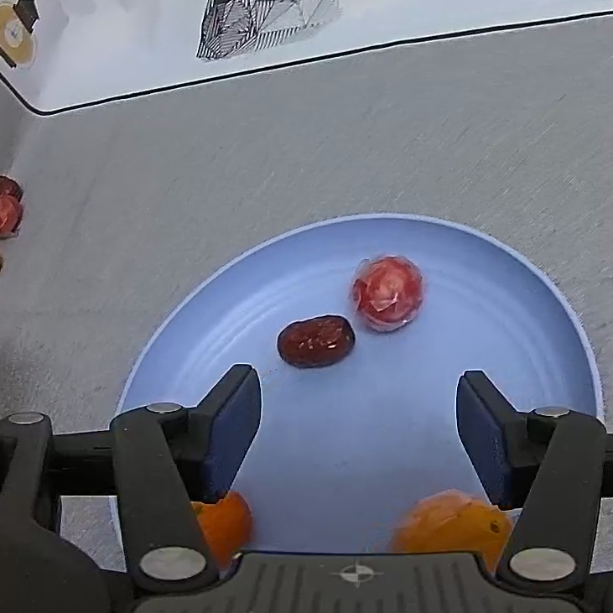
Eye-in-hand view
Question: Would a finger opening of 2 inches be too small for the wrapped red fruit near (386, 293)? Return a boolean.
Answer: False

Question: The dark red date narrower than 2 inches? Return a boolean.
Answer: True

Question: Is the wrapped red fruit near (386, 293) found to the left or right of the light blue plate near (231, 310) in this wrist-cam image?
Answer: Right

